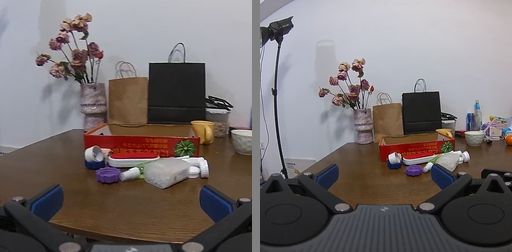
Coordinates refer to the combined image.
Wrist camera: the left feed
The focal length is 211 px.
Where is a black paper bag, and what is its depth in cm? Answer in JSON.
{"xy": [176, 92], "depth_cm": 87.7}
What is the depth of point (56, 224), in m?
0.291
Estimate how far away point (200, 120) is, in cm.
86.6
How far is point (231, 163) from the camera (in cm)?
53.7
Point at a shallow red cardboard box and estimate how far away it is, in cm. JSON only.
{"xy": [141, 145], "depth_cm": 57.1}
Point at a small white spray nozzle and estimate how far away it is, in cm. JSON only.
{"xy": [130, 174], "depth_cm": 44.4}
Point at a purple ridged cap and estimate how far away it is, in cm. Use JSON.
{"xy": [107, 175], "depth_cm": 43.2}
